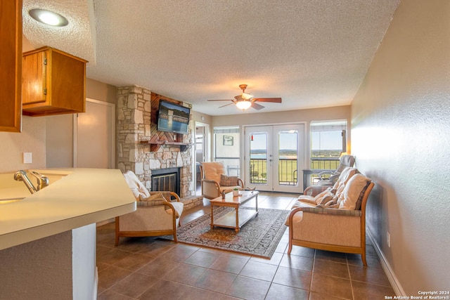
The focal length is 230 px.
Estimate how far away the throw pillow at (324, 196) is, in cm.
344.5
